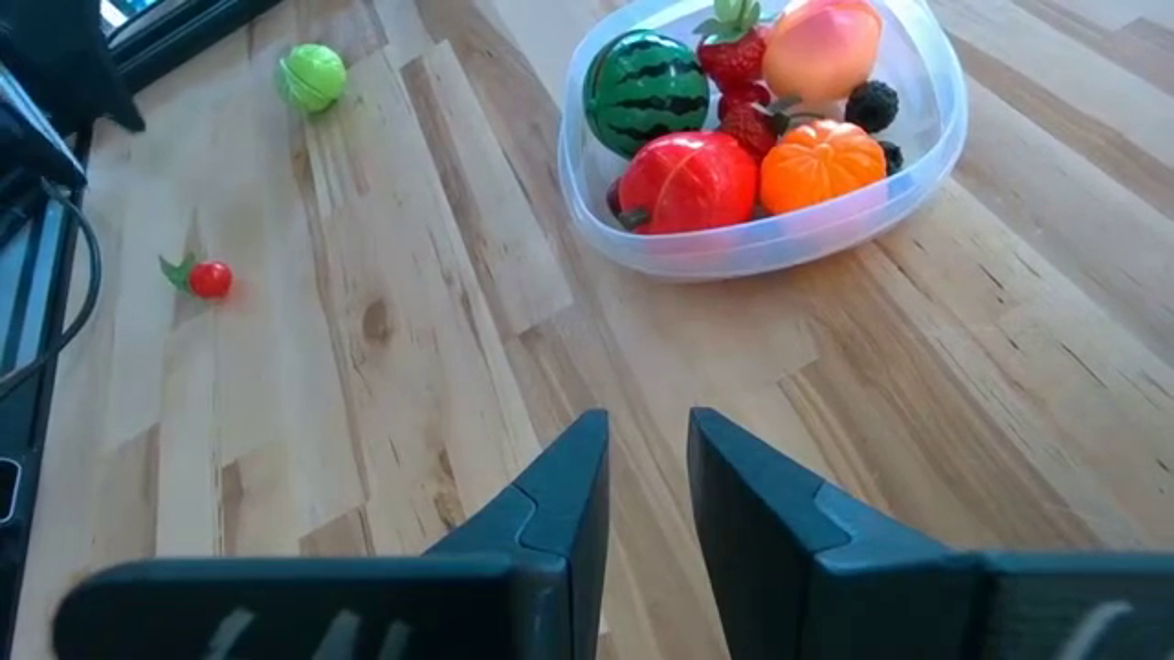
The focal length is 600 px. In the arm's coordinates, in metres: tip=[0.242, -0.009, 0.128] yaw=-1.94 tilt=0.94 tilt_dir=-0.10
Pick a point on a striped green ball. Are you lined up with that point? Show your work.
Striped green ball: pixel (644, 92)
Spot straight below the gripper: (753, 561)
Gap right in the image: about -0.018 m
Gap up in the image: about 0.209 m
Image right, in the arm's axes = (cos(yaw), sin(yaw)) = (cos(-1.94), sin(-1.94)) = (-0.361, -0.933)
Image up, in the arm's axes = (-sin(yaw), cos(yaw)) = (0.933, -0.361)
Move = gap right * image right + gap up * image up = -0.018 * (-0.361, -0.933) + 0.209 * (0.933, -0.361) = (0.201, -0.059) m
Goal = tip + move = (0.242, -0.009) + (0.201, -0.059) = (0.443, -0.068) m
Length of the move = sqrt(0.201^2 + (-0.059)^2) = 0.209 m
Lined up (within 0.02 m)? 0.209 >= 0.02, so no
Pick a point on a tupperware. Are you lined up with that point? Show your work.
Tupperware: pixel (762, 127)
Spot straight below the gripper: (753, 561)
Gap right in the image: about 0.033 m
Gap up in the image: about 0.187 m
Image right, in the arm's axes = (cos(yaw), sin(yaw)) = (cos(-1.94), sin(-1.94)) = (-0.361, -0.933)
Image up, in the arm's axes = (-sin(yaw), cos(yaw)) = (0.933, -0.361)
Move = gap right * image right + gap up * image up = 0.033 * (-0.361, -0.933) + 0.187 * (0.933, -0.361) = (0.163, -0.098) m
Goal = tip + move = (0.242, -0.009) + (0.163, -0.098) = (0.405, -0.107) m
Length of the move = sqrt(0.163^2 + (-0.098)^2) = 0.190 m
Lined up (within 0.02 m)? 0.190 >= 0.02, so no
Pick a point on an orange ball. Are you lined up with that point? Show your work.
Orange ball: pixel (820, 165)
Spot straight below the gripper: (753, 561)
Gap right in the image: about 0.054 m
Gap up in the image: about 0.155 m
Image right, in the arm's axes = (cos(yaw), sin(yaw)) = (cos(-1.94), sin(-1.94)) = (-0.361, -0.933)
Image up, in the arm's axes = (-sin(yaw), cos(yaw)) = (0.933, -0.361)
Move = gap right * image right + gap up * image up = 0.054 * (-0.361, -0.933) + 0.155 * (0.933, -0.361) = (0.125, -0.106) m
Goal = tip + move = (0.242, -0.009) + (0.125, -0.106) = (0.367, -0.115) m
Length of the move = sqrt(0.125^2 + (-0.106)^2) = 0.164 m
Lined up (within 0.02 m)? 0.164 >= 0.02, so no
